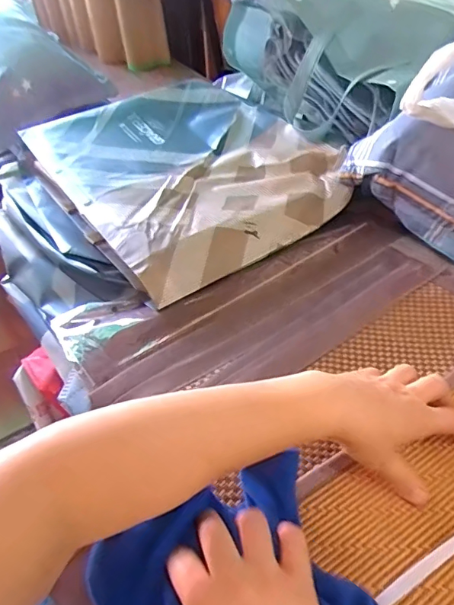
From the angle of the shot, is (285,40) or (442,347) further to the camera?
(285,40)

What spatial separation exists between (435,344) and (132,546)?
0.357 meters

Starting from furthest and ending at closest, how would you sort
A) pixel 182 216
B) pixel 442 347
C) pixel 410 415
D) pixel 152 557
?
pixel 182 216 → pixel 442 347 → pixel 410 415 → pixel 152 557

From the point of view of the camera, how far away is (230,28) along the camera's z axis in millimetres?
928

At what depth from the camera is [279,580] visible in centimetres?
29.1

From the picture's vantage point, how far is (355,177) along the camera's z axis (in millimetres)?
669

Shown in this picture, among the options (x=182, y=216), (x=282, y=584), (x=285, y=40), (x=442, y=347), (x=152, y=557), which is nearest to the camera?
(x=282, y=584)

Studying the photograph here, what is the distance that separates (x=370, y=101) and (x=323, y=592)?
68.8 cm

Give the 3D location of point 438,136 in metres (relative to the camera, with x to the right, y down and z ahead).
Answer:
(0.260, -0.204, 0.585)

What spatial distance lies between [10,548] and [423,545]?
28.8 centimetres

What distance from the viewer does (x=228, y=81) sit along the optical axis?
105.0 centimetres

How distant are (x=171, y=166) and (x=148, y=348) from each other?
382 millimetres

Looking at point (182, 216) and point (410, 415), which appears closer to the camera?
point (410, 415)

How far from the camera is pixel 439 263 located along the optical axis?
2.029 ft

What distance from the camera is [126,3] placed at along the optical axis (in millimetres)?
2034

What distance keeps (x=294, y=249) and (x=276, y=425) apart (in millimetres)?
373

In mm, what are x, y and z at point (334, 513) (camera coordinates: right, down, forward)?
(83, 164, 368)

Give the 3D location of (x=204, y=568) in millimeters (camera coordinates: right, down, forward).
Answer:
(-14, 171, 305)

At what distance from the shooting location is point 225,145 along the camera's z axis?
84.6 cm

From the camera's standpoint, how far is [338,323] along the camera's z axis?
0.535m

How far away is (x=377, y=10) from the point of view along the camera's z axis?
0.762 metres

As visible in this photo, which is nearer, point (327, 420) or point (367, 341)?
point (327, 420)

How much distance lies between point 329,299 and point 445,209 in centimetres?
19.7
